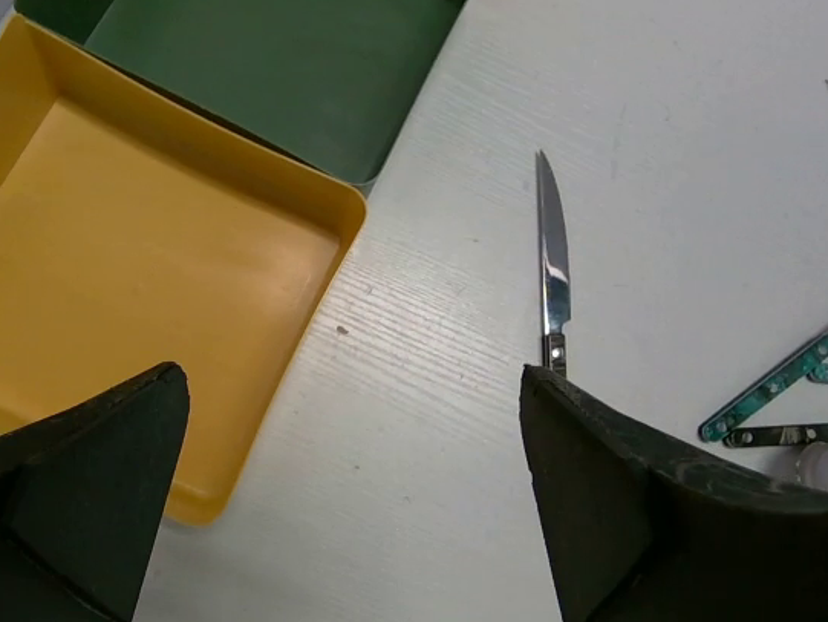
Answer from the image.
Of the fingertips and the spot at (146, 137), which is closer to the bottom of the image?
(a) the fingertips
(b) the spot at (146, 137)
(a)
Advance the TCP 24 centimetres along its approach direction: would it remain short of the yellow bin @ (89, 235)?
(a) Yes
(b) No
(b)
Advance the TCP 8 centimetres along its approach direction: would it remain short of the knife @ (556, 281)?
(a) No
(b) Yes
(b)
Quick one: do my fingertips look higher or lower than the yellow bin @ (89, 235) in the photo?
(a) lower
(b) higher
(a)
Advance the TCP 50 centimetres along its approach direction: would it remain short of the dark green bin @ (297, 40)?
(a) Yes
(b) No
(b)
